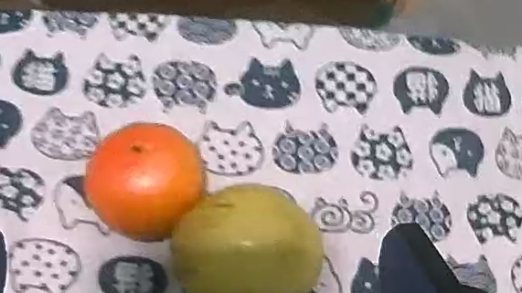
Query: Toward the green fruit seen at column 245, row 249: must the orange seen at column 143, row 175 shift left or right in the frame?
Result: right
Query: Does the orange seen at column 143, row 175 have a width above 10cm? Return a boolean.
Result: False
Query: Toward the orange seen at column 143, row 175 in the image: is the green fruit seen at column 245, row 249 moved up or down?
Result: up
